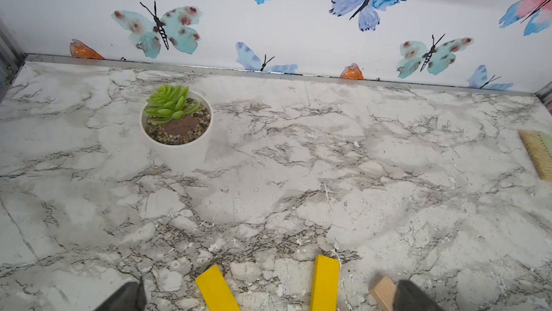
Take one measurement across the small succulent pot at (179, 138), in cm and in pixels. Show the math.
Actual size ≈ 9.2 cm
Edges: (155, 151), (206, 100)
Size in the image = √((206 − 155)² + (151 − 100)²) = 72 px
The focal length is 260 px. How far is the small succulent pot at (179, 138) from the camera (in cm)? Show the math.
Depth = focal length × actual size ÷ size in the image = 260 × 9.2 ÷ 72 = 33.2 cm
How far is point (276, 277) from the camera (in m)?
0.338
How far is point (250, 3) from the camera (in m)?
0.447
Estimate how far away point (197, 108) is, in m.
0.336
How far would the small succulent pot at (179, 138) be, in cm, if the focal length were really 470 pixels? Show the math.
Depth = focal length × actual size ÷ size in the image = 470 × 9.2 ÷ 72 = 60.1 cm
